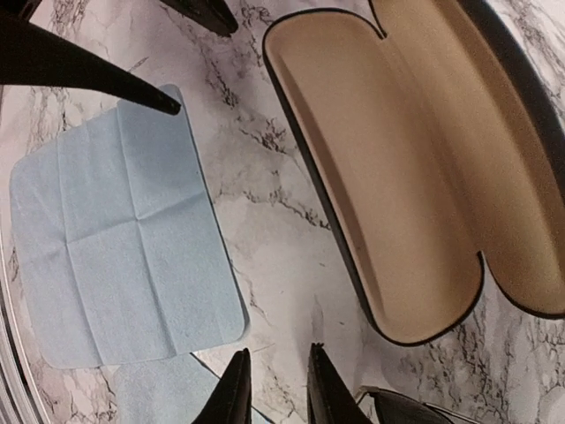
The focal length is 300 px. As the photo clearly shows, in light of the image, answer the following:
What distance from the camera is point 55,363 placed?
13.5cm

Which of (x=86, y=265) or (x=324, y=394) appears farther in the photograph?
(x=86, y=265)

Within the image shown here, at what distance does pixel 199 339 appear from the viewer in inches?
5.20

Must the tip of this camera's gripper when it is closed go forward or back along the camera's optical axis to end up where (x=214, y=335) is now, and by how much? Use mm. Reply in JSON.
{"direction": "forward", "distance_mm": 38}

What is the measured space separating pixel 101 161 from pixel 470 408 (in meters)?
0.244

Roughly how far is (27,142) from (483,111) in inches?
10.03

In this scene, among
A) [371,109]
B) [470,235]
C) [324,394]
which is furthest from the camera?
[371,109]

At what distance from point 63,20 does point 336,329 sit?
28.3cm

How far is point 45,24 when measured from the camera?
6.63 inches

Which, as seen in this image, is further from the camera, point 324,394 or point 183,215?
point 183,215

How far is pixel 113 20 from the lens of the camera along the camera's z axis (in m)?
0.161

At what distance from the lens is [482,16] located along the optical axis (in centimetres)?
6.3

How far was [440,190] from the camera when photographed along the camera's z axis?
0.122m

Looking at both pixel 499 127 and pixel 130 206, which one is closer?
pixel 499 127

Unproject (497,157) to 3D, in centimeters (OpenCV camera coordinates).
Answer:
(8.9, -2.1, 9.9)

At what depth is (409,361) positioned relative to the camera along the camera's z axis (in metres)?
0.125

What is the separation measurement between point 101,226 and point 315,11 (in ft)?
0.504

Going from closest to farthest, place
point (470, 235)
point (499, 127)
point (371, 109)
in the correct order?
point (499, 127) < point (470, 235) < point (371, 109)

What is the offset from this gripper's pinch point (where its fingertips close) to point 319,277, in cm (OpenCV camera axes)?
(1.8, -2.2, 3.9)

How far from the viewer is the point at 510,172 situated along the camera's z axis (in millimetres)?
94

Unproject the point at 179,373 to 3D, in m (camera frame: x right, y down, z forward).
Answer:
(-0.047, 0.080, 0.130)

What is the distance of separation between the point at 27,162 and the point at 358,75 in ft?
0.675

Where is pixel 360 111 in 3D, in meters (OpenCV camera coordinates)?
(0.041, -0.047, 0.136)

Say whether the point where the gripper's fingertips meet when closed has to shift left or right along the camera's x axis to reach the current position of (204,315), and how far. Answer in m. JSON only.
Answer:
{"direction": "left", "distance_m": 0.034}

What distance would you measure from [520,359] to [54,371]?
0.275 meters

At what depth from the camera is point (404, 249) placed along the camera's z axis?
0.127 meters

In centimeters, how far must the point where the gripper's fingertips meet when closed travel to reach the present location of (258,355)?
4.0
